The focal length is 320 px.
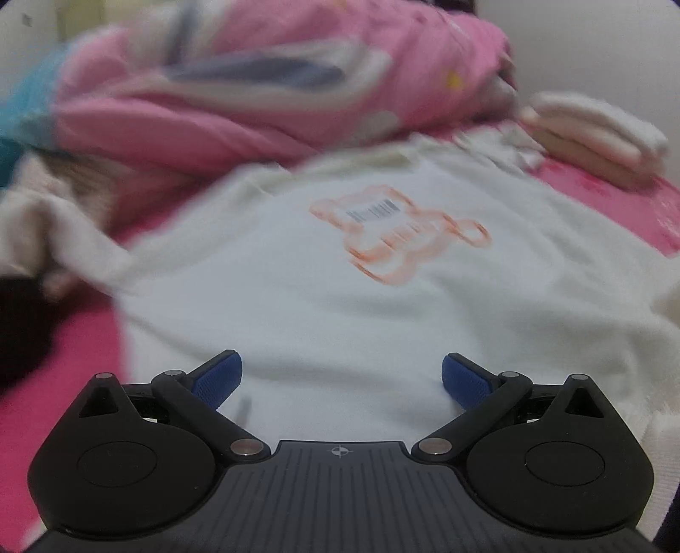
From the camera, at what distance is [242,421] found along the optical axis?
150mm

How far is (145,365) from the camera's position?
0.576ft

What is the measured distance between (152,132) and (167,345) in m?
0.327

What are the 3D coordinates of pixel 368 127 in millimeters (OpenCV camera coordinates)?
(45, -271, 511)

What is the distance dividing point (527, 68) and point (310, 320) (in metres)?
1.950

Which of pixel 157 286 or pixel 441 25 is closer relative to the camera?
pixel 157 286

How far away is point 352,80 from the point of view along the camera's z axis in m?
0.438

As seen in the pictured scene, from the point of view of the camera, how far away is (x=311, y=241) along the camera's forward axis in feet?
0.943

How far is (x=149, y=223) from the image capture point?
1.311ft

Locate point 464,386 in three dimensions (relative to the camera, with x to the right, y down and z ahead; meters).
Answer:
(0.052, 0.044, 0.124)

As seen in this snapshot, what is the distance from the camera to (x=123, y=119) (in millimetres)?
315

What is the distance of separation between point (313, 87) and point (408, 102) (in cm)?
18.7

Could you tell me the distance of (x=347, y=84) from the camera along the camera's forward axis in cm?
43.6

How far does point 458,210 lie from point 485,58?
625mm

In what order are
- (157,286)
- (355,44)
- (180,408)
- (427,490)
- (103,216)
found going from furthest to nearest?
(355,44) > (103,216) > (157,286) > (180,408) > (427,490)

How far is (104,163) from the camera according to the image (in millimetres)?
349

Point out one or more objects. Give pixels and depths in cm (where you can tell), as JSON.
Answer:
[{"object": "white T-shirt", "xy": [340, 277], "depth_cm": 23.9}, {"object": "pink bedsheet", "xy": [64, 336]}]

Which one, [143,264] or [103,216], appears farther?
[103,216]
